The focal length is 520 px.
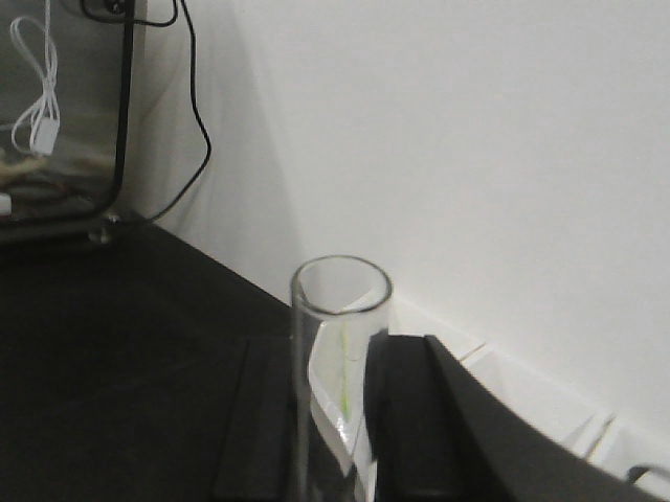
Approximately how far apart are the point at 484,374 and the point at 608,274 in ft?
0.679

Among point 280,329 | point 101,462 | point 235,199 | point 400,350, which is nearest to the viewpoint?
point 400,350

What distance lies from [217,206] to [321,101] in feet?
1.056

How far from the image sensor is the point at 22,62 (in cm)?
80.9

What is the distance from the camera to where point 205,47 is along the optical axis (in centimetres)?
100.2

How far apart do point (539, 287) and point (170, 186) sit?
77.1 cm

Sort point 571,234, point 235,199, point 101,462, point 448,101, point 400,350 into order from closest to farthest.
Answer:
1. point 400,350
2. point 101,462
3. point 571,234
4. point 448,101
5. point 235,199

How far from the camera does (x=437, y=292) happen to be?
735mm

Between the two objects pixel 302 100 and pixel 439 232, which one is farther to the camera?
pixel 302 100

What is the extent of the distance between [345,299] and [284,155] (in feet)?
2.667

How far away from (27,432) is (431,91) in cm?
63.3

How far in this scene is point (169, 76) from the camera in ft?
3.479

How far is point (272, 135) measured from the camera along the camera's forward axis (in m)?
0.914

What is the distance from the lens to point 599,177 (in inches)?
23.44

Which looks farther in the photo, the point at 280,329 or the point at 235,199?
the point at 235,199

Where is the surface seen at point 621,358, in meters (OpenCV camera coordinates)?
(0.325, 0.140, 0.594)

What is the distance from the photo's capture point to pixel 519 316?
0.664m

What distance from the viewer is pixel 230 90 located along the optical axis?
971 millimetres

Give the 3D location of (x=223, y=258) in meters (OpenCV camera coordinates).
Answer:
(-0.218, 0.047, 1.023)

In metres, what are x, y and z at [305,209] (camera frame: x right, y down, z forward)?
(-0.049, -0.043, 0.882)

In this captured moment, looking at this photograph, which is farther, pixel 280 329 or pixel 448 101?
pixel 280 329

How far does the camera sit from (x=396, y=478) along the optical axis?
0.249ft

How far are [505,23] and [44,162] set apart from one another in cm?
76.0
